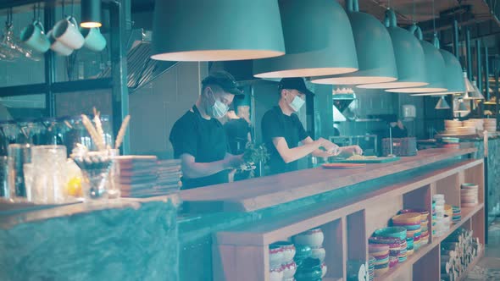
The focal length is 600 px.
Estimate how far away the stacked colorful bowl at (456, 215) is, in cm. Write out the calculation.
Edges: (456, 206), (456, 223)
True size ≈ 16.0 cm
Size in the image = 223 - 206 = 17 px
Depth = focal length · true size / size in the image = 600 · 16.0 / 17 = 564.7 cm
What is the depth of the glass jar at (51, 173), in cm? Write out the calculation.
Edges: (49, 145), (48, 203)
True size ≈ 18.8 cm
Size in the image = √((49 - 48)² + (203 - 145)²) = 58 px
Depth = focal length · true size / size in the image = 600 · 18.8 / 58 = 194.5 cm
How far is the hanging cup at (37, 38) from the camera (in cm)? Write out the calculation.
Edges: (28, 24), (42, 53)
True size ≈ 18.4 cm
Size in the image = √((42 - 28)² + (53 - 24)²) = 32 px
Depth = focal length · true size / size in the image = 600 · 18.4 / 32 = 345.0 cm
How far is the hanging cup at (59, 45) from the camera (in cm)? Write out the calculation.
Edges: (47, 33), (70, 55)
True size ≈ 18.0 cm
Size in the image = √((70 - 47)² + (55 - 33)²) = 32 px
Depth = focal length · true size / size in the image = 600 · 18.0 / 32 = 337.5 cm
